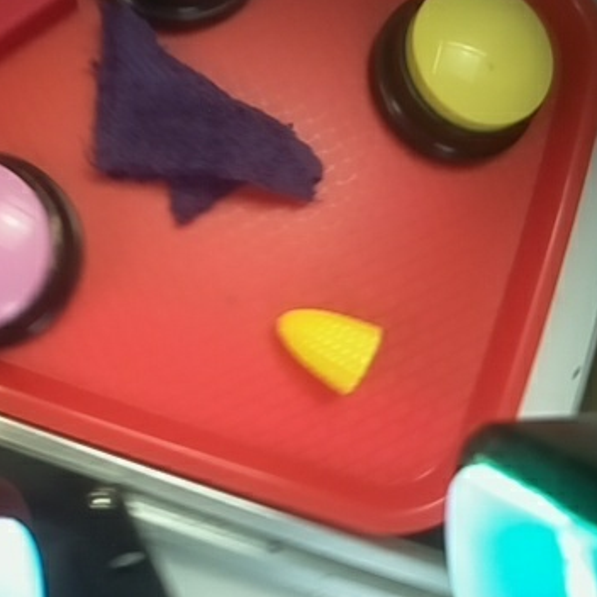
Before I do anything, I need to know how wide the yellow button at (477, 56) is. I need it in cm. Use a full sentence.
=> The physical width of the yellow button at (477, 56) comes out to 6.9 centimeters.
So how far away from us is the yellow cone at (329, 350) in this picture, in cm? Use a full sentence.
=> Measured from the camera, the yellow cone at (329, 350) is 23.4 centimeters away.
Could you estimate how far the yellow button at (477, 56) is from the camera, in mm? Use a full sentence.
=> From the viewpoint of this photo, the yellow button at (477, 56) is 236 millimeters away.
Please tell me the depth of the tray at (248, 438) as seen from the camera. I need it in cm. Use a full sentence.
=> The depth of the tray at (248, 438) is 25.4 centimeters.
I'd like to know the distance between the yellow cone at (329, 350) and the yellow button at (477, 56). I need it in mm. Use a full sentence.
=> Going straight from the yellow cone at (329, 350) to the yellow button at (477, 56) covers 142 millimeters.
